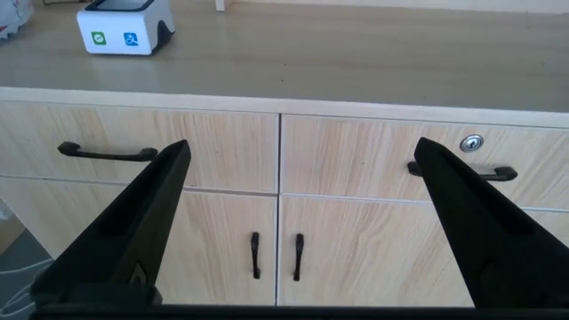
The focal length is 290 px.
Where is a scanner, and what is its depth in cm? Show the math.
Location: (124, 26)
Opposite edges: (79, 28), (174, 28)
Span in the image = 174 - 79 = 95 px
Real span ~ 11.7 cm
Distance = focal length * real span / span in the image = 290 * 11.7 / 95 = 35.7 cm
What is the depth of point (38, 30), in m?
0.424
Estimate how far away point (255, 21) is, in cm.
47.3
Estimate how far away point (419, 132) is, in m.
0.313
